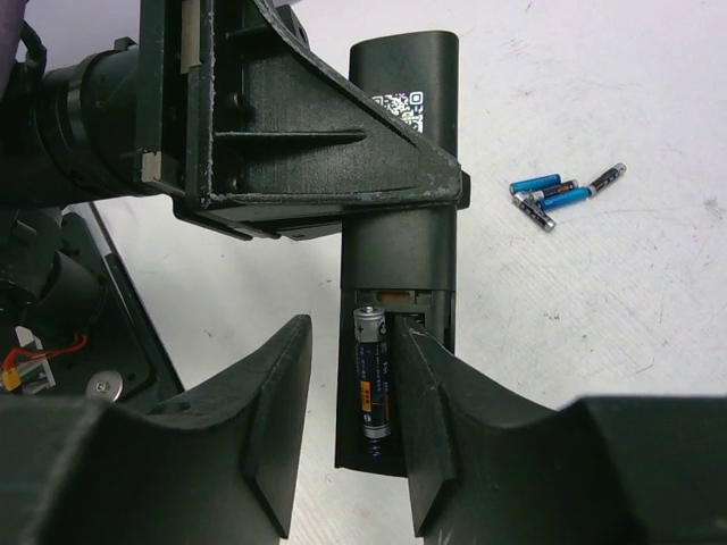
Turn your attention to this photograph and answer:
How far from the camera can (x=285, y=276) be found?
15.11 inches

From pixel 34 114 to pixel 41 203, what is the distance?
0.146 feet

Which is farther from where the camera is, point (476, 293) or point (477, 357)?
point (476, 293)

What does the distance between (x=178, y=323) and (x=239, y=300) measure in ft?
0.177

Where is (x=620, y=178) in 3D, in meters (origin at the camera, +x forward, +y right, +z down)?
(0.391, 0.229, -0.081)

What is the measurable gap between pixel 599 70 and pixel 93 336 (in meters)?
0.535

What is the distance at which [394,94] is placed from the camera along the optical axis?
6.03 inches

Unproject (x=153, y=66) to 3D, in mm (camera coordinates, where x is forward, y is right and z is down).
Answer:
(147, -69, -68)

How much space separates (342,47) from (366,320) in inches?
17.78

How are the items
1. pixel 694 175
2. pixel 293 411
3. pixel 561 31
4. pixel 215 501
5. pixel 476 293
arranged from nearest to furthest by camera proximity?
pixel 215 501
pixel 293 411
pixel 476 293
pixel 694 175
pixel 561 31

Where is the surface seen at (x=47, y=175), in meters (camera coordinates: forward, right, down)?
(0.183, -0.130, -0.040)

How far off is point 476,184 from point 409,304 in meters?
0.288

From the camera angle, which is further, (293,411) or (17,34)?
(17,34)

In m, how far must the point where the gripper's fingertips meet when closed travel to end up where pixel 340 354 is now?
0.011

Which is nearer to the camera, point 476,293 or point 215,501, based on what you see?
point 215,501

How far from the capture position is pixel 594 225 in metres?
0.374

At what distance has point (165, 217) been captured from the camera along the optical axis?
0.426m

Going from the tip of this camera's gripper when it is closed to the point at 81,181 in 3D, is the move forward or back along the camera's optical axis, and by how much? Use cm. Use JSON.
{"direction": "forward", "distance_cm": 3.5}

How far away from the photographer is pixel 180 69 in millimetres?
155

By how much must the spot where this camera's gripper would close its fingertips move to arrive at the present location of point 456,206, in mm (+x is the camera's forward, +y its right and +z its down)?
(0, 35, -40)

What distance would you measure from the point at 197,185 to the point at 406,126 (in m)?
0.069

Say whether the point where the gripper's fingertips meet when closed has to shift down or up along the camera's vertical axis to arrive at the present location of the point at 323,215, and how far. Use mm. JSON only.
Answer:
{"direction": "up", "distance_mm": 38}

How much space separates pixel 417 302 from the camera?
0.477 ft

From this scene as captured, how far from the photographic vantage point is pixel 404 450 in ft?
0.435

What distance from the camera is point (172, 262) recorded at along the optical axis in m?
0.403

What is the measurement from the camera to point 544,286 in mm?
356

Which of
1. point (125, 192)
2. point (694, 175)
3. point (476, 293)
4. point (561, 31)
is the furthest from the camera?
point (561, 31)
